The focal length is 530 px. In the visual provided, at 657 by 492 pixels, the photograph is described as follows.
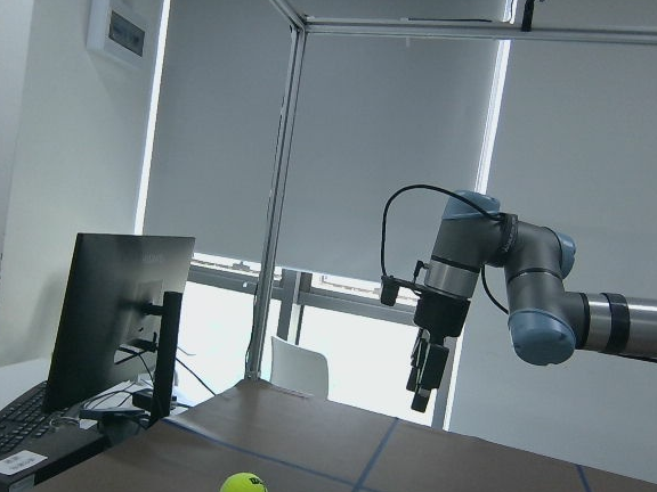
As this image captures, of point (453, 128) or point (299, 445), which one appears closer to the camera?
point (299, 445)

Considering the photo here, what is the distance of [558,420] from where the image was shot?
2349 mm

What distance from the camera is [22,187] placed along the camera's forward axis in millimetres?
2150

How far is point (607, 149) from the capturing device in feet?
7.553

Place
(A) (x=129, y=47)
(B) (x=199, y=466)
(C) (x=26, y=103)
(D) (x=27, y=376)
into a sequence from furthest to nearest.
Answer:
(A) (x=129, y=47)
(C) (x=26, y=103)
(D) (x=27, y=376)
(B) (x=199, y=466)

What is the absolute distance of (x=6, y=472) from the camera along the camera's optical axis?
794 mm

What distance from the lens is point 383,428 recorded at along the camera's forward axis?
1.162 m

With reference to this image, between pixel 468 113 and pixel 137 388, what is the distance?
187.1 centimetres

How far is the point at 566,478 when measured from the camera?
1058 mm

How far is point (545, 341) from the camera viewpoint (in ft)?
2.159

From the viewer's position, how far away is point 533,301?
68.7cm

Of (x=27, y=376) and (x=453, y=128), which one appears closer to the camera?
(x=27, y=376)

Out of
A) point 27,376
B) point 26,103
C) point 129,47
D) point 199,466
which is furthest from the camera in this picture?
point 129,47

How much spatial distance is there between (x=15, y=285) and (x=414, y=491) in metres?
1.963

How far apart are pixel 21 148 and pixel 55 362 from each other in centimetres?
159.0

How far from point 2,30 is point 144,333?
1.612 metres

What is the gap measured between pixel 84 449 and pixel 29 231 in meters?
1.595

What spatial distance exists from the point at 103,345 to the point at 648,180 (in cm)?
223.3

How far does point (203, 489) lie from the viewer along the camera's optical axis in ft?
2.573

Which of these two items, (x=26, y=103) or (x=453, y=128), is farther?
(x=453, y=128)

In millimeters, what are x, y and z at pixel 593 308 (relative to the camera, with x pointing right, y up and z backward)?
(339, -80, -684)

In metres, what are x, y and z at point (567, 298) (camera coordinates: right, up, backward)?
(0.308, -0.069, -0.690)

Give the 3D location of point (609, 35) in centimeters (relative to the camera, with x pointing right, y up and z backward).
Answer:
(62.7, 47.0, -120.1)
